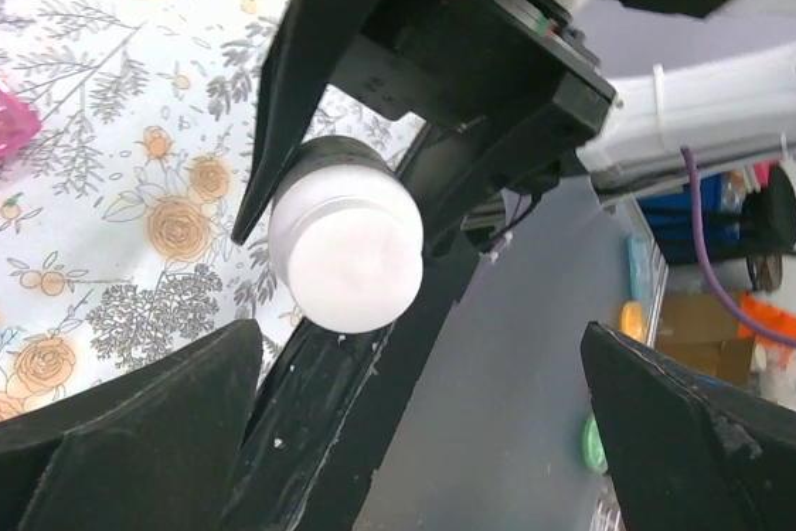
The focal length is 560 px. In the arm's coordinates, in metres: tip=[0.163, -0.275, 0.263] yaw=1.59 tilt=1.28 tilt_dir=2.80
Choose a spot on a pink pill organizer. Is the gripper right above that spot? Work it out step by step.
Pink pill organizer: at (10, 123)
Where the gripper would land: (92, 363)
Offset right in the picture ≈ -0.061 m
Offset up in the picture ≈ 0.111 m
Picture right, in the arm's axes = (cos(yaw), sin(yaw)) = (cos(1.59), sin(1.59)) = (-0.019, 1.000)
Picture up, in the arm's axes = (-sin(yaw), cos(yaw)) = (-1.000, -0.019)
Move = offset right * picture right + offset up * picture up = -0.061 * (-0.019, 1.000) + 0.111 * (-1.000, -0.019) = (-0.110, -0.063) m
Target = tip + move = (0.163, -0.275) + (-0.110, -0.063) = (0.053, -0.338) m
Distance to move = sqrt((-0.110)^2 + (-0.063)^2) = 0.127 m
Lined up (within 0.02 m)? 0.127 >= 0.02, so no
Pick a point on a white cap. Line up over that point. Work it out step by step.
White cap: at (344, 232)
Where the gripper would land: (92, 363)
Offset right in the picture ≈ -0.014 m (as if seen from straight overhead; perspective puts the point's pixel right of the landing spot)
Offset up in the picture ≈ 0.027 m
Picture right, in the arm's axes = (cos(yaw), sin(yaw)) = (cos(1.59), sin(1.59)) = (-0.019, 1.000)
Picture up, in the arm's axes = (-sin(yaw), cos(yaw)) = (-1.000, -0.019)
Move = offset right * picture right + offset up * picture up = -0.014 * (-0.019, 1.000) + 0.027 * (-1.000, -0.019) = (-0.027, -0.015) m
Target = tip + move = (0.163, -0.275) + (-0.027, -0.015) = (0.136, -0.290) m
Distance to move = sqrt((-0.027)^2 + (-0.015)^2) = 0.031 m
Lined up to begin with (within 0.02 m)? 0.031 >= 0.02, so no
